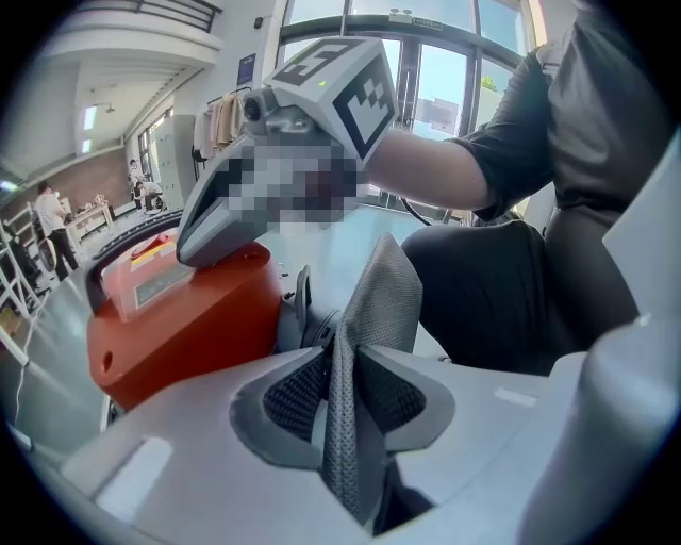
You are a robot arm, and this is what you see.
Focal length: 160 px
Which is more close to camera, pixel [353, 226] or pixel [339, 271]?
Pixel [339, 271] is nearer the lens.
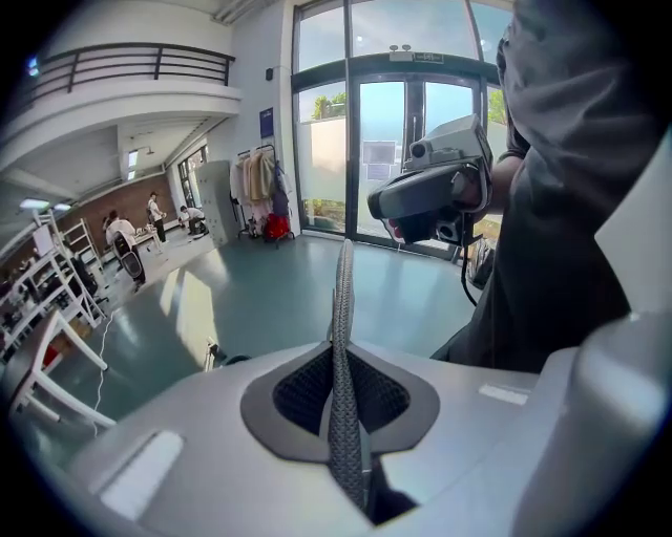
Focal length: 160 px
Which is more close to camera, pixel [224, 263] or pixel [190, 234]?
Pixel [224, 263] is nearer the lens.
